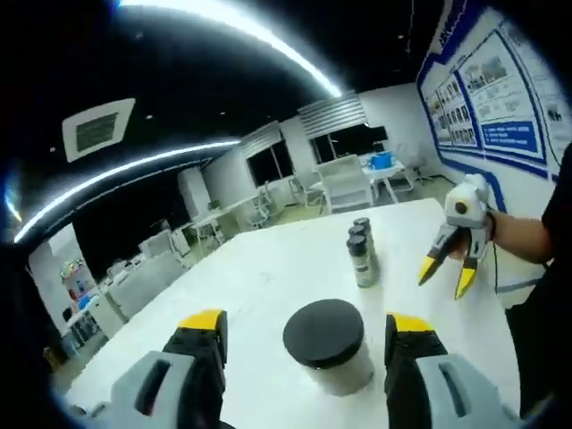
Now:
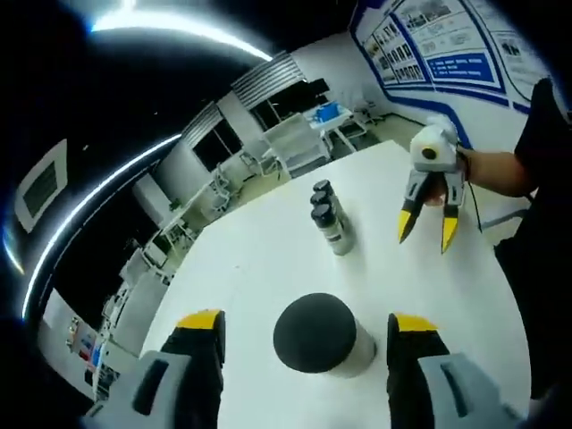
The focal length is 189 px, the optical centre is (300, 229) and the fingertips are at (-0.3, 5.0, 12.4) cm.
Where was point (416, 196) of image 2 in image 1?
[443, 245]
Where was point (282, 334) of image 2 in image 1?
[294, 327]
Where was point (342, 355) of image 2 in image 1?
[347, 355]
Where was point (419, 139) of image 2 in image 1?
[454, 193]
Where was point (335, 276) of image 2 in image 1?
[352, 303]
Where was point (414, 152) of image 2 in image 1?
[448, 204]
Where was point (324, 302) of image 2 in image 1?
[341, 306]
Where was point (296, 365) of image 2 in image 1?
[302, 358]
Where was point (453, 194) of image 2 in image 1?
[475, 248]
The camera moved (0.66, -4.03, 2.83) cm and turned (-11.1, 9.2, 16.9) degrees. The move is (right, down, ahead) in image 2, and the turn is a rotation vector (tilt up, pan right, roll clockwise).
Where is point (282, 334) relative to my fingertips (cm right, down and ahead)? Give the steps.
In image 1: (294, 327)
Lens distortion: too large to triangulate
Depth by eye ≈ 17.5 cm
Right of the camera ≈ -1.8 cm
Down from the camera ≈ 11.0 cm
From the fingertips = (right, down, depth) - fingertips = (-1.8, 11.0, 17.5) - (-0.3, 5.0, 12.4) = (-1.5, 6.0, 5.1) cm
Between the fingers? no
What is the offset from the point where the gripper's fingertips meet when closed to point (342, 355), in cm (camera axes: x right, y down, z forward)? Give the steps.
In image 1: (347, 355)
Lens distortion: too large to triangulate
Depth by eye ≈ 13.4 cm
Right of the camera ≈ 3.7 cm
Down from the camera ≈ 10.8 cm
From the fingertips = (right, down, depth) - fingertips = (3.7, 10.8, 13.4) - (-0.3, 5.0, 12.4) = (4.0, 5.8, 1.0) cm
Between the fingers? no
